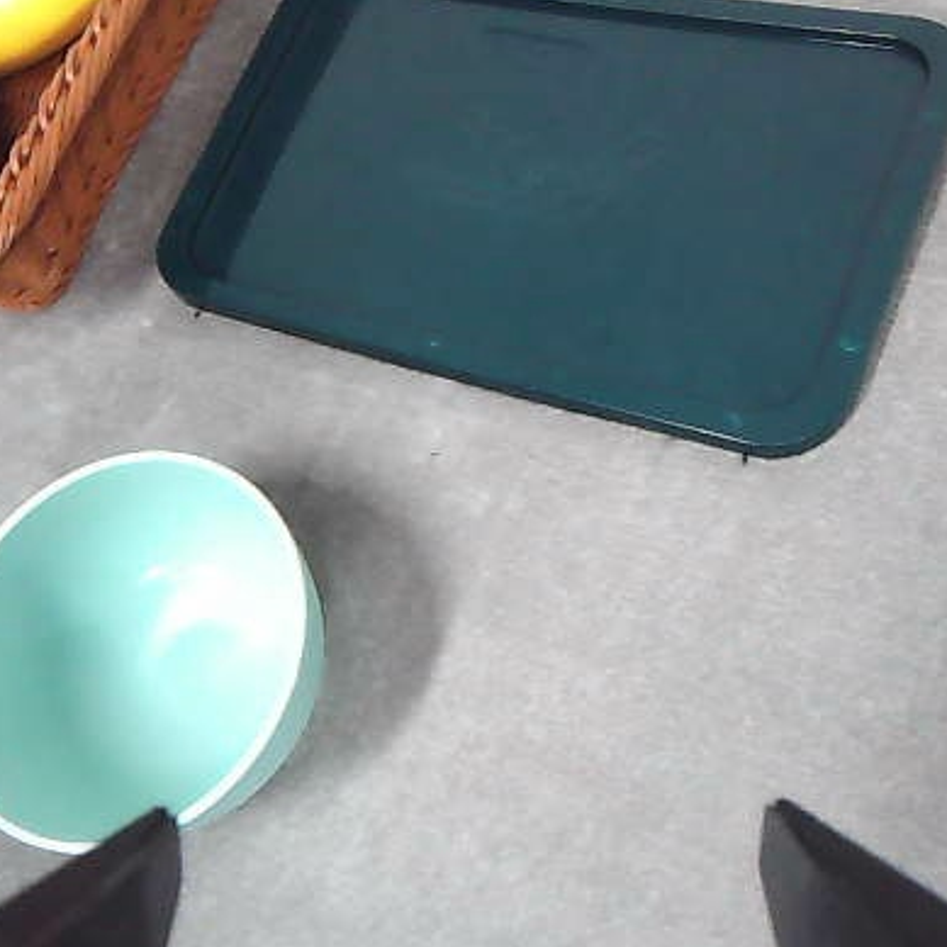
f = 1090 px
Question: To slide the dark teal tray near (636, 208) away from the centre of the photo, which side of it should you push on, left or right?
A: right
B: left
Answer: B

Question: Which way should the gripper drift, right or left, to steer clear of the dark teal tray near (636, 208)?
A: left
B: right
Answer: A

